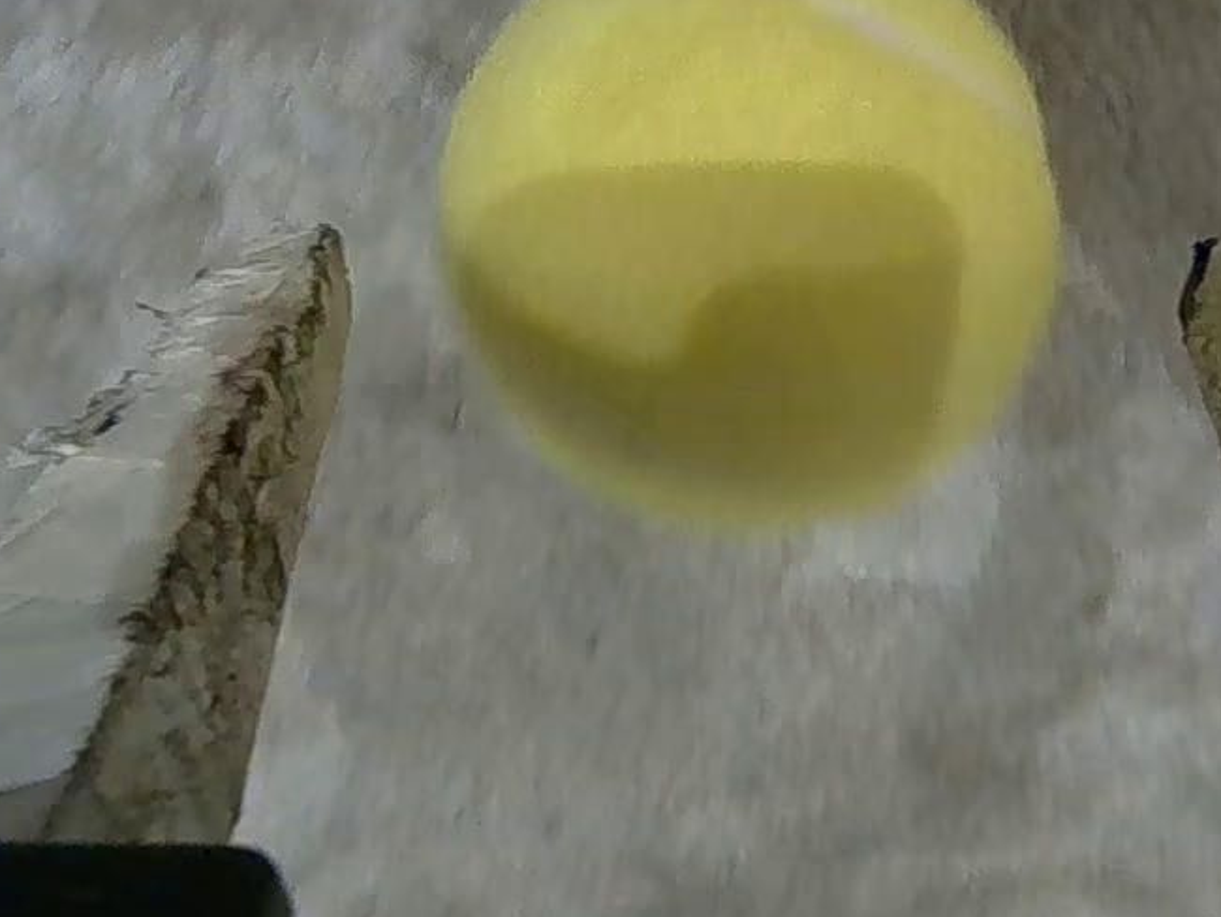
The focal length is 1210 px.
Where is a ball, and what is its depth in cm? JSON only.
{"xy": [750, 217], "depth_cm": 11.6}
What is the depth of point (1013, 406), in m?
0.177
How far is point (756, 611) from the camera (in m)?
0.194
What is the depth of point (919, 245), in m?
0.118
